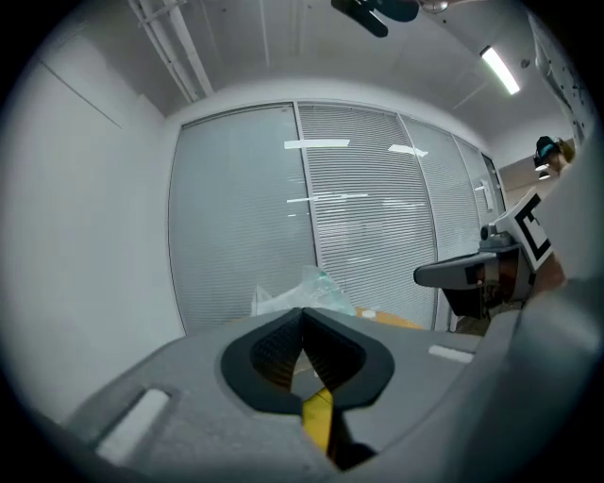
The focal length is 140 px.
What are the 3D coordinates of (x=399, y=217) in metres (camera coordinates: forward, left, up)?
(1.023, -0.795, 0.178)

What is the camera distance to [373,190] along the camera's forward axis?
3.333 ft

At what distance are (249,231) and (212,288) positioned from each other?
0.483m

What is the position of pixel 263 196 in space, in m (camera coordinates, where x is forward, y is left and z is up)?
(0.942, 0.266, 0.294)

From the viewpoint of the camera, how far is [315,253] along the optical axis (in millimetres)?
930

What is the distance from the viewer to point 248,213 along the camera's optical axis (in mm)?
926

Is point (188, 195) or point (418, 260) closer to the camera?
point (188, 195)

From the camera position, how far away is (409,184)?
105.8 centimetres

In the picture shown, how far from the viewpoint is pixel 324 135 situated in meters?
1.015

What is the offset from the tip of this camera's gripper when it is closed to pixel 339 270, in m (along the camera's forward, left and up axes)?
(0.841, -0.247, -0.162)

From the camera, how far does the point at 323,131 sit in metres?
1.017

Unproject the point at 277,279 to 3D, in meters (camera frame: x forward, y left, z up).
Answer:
(0.912, 0.161, -0.269)

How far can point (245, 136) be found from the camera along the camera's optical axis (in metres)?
0.964

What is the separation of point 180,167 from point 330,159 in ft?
4.084

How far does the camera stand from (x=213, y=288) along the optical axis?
2.862ft

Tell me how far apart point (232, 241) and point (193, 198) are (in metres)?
0.470

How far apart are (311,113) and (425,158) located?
1.247 metres

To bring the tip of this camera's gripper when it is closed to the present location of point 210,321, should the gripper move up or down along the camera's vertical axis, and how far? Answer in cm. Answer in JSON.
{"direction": "down", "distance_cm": 55.0}

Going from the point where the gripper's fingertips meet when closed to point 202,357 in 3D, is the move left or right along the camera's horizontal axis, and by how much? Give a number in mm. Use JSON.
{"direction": "left", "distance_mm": 52}

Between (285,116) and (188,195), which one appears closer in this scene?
(188,195)

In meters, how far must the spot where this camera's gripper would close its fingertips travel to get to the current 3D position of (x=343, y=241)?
0.900

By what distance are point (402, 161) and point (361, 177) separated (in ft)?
1.753

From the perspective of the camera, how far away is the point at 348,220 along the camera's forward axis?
98.1cm

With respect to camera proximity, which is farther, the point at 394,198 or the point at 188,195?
the point at 394,198

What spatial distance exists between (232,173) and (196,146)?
0.497 metres
